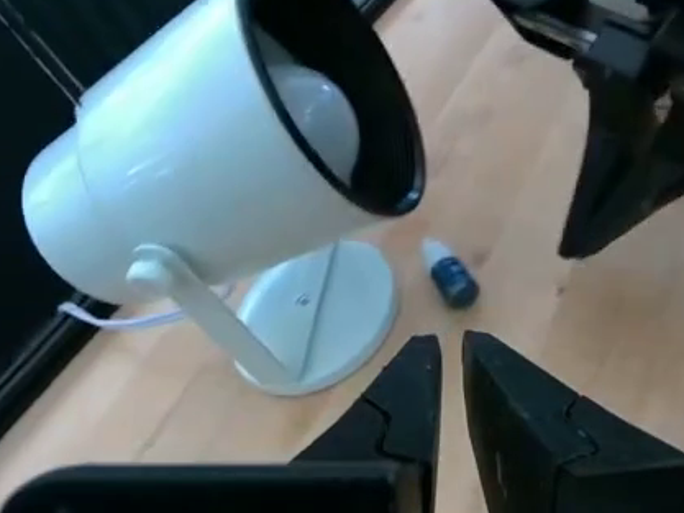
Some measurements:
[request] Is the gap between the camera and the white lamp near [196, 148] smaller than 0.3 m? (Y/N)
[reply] Y
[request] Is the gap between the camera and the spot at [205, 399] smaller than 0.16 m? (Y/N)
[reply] N
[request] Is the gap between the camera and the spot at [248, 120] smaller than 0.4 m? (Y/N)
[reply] Y
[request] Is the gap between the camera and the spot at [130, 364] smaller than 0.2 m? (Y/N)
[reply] N
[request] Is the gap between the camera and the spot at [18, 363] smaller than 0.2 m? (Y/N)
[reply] N
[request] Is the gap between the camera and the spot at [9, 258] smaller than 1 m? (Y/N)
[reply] N
